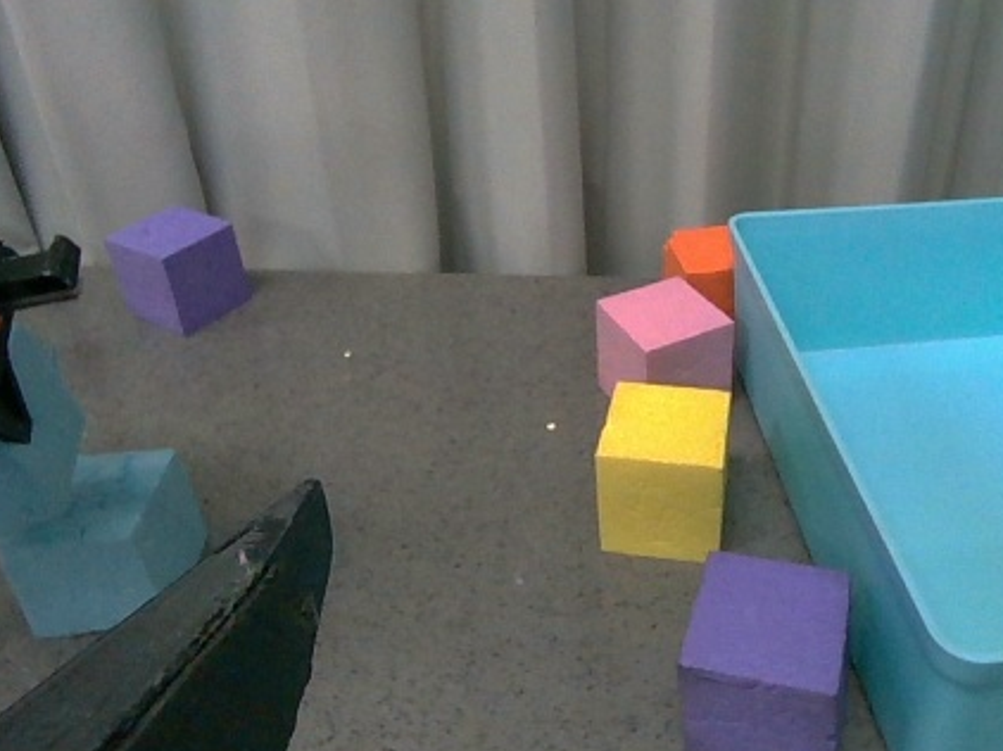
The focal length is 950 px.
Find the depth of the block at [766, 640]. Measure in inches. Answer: 14 in
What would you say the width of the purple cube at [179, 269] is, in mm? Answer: 80 mm
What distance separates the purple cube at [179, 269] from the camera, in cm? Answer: 63 cm
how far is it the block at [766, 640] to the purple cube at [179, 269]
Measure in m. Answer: 0.47 m
